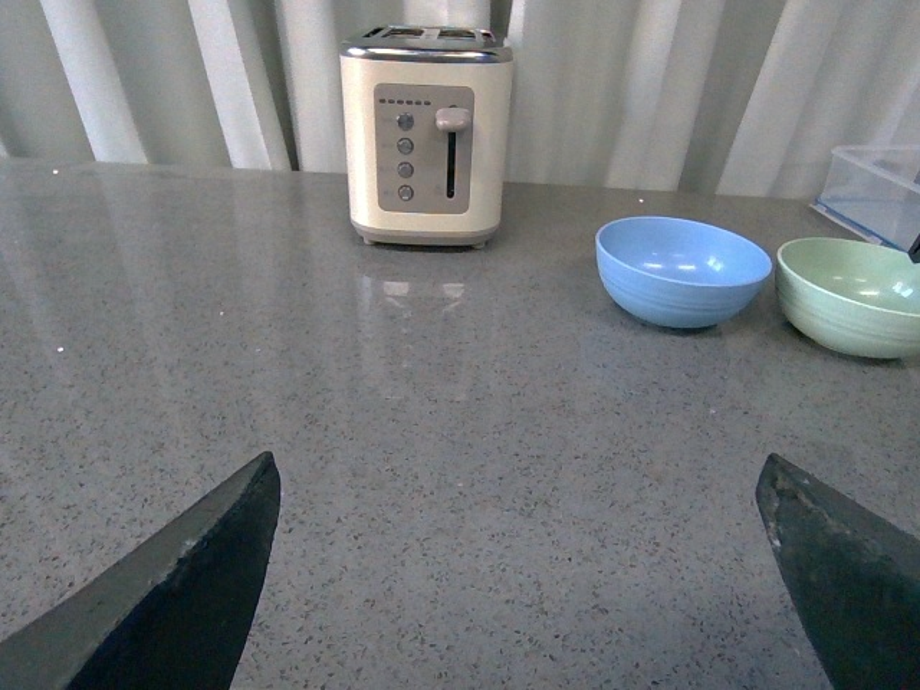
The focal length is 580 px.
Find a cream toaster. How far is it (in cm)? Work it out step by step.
Location: (426, 89)
Endpoints: (345, 133), (506, 137)
Size in the image = √((506 − 345)² + (137 − 133)²) = 161 px
True size ≈ 14.3 cm
Distance from the camera = focal length × true size ÷ size in the image = 580 × 14.3 ÷ 161 = 51.5 cm
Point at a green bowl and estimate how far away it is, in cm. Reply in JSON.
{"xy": [844, 301], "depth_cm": 38.8}
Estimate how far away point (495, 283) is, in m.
0.513
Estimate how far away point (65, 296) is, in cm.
46.7
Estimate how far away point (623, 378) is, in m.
0.396
